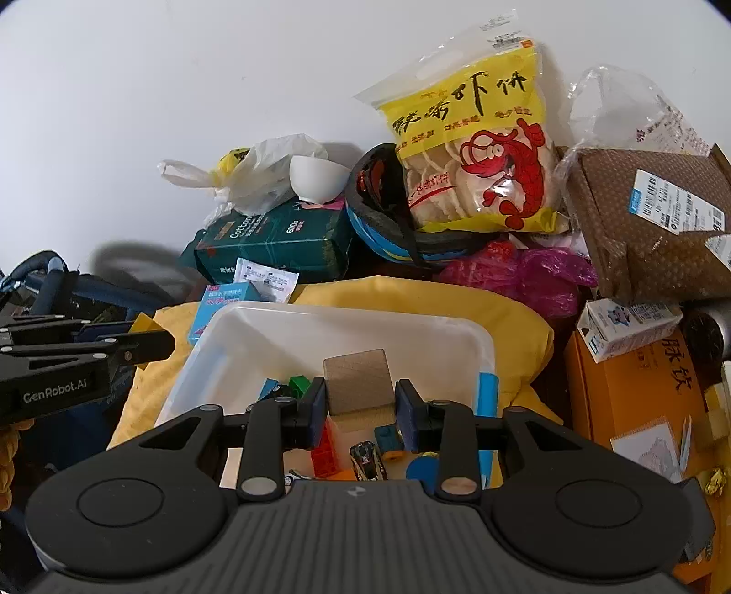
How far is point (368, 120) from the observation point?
0.507 meters

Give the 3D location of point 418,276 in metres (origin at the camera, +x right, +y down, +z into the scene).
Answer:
(0.083, -0.044, 0.498)

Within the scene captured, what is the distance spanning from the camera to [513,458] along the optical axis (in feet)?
0.231

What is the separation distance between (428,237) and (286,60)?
1.223ft

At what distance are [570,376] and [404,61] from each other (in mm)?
491

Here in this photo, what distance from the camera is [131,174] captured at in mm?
662

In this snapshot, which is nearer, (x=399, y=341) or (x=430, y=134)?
(x=399, y=341)

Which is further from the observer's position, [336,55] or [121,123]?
[121,123]

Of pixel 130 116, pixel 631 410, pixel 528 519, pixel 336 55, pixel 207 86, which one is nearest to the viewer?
pixel 528 519

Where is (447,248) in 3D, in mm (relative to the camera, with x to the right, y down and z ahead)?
(114, -78, 440)

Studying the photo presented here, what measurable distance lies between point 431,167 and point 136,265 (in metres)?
0.995

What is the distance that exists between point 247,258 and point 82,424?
0.520 meters

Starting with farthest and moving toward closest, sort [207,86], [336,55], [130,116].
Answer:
[130,116], [207,86], [336,55]

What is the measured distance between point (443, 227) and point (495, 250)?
76mm

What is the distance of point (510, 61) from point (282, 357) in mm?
471

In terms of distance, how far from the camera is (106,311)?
81.9 centimetres

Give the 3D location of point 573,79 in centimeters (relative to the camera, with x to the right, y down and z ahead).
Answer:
(31.6, -33.9, 35.0)

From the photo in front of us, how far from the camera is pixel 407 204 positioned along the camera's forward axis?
18.71 inches

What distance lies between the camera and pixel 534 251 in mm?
388

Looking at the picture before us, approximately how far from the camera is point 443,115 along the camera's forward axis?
392mm

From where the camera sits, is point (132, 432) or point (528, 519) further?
point (132, 432)

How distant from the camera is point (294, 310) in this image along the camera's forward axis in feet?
1.049

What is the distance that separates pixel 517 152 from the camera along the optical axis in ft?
1.096
